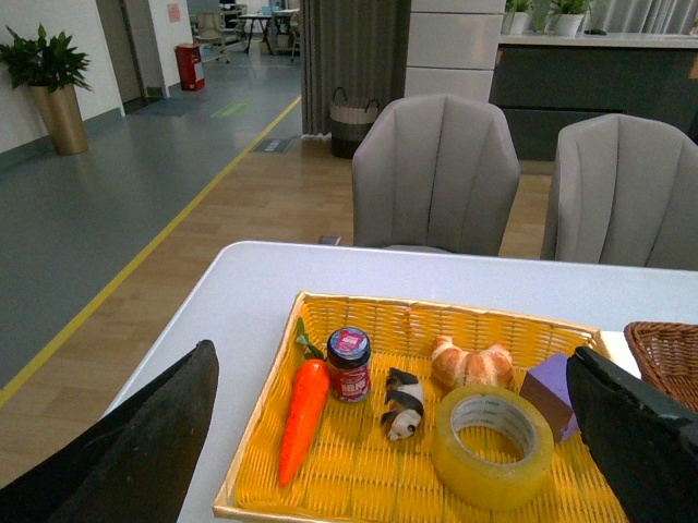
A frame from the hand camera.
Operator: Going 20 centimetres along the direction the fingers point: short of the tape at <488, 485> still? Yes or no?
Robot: no
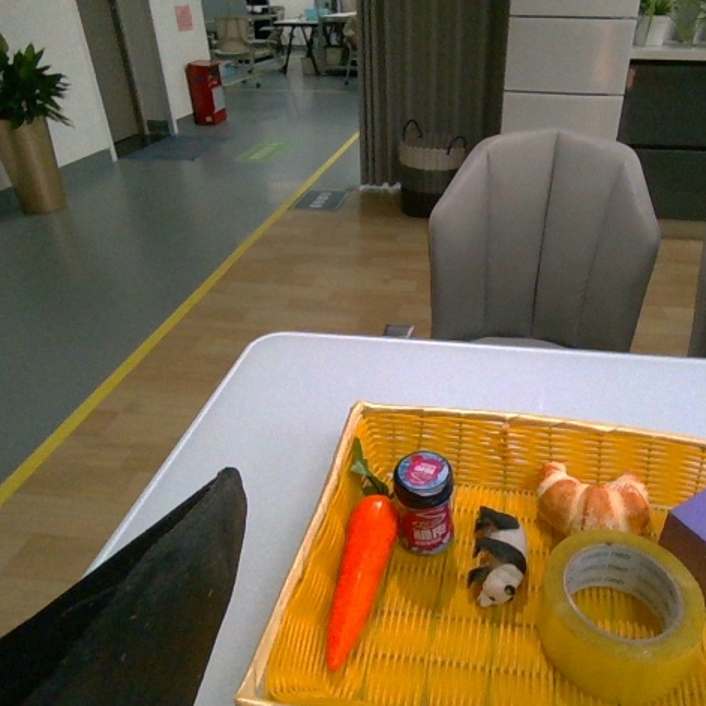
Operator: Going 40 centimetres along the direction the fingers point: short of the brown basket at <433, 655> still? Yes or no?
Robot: no
